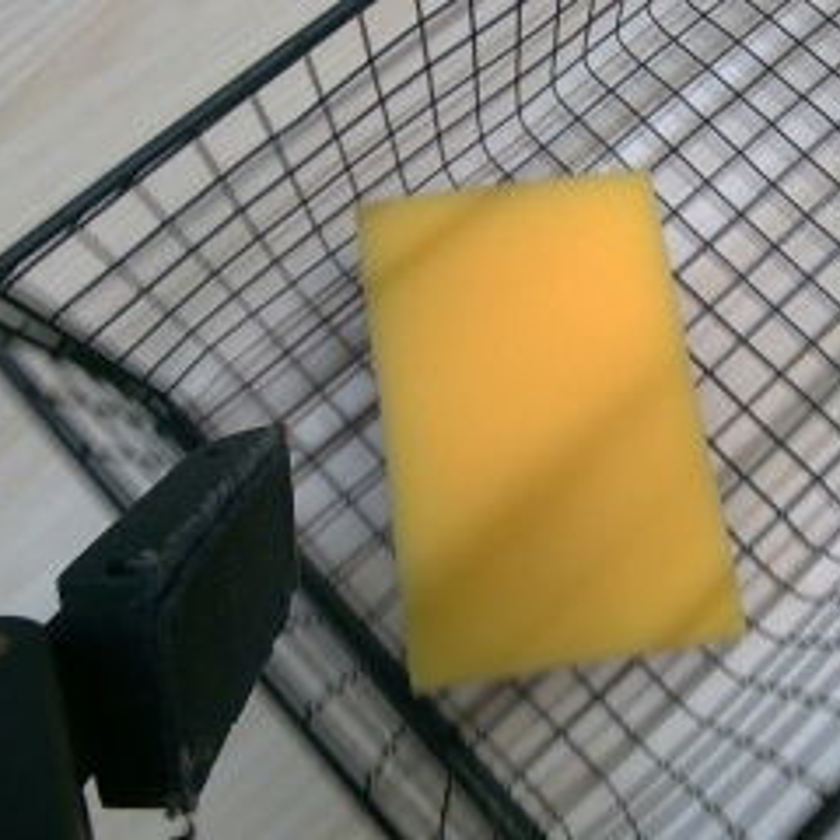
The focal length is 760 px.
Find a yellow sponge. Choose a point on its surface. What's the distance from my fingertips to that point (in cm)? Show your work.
Where the fingertips would meet: at (572, 470), depth ≈ 11.4 cm
Yellow sponge: at (561, 540), depth ≈ 15.1 cm
Ahead = object depth - fingertip depth = 15.1 - 11.4 = 3.7 cm
Right of the fingertips ≈ 0.1 cm
Down from the fingertips ≈ 1.6 cm
Total distance = sqrt(ahead^2 + right^2 + down^2) = sqrt(3.7^2 + 0.1^2 + 1.6^2) = 4.0 cm
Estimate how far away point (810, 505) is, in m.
0.192
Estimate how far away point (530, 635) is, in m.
0.147
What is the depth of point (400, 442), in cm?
15.6
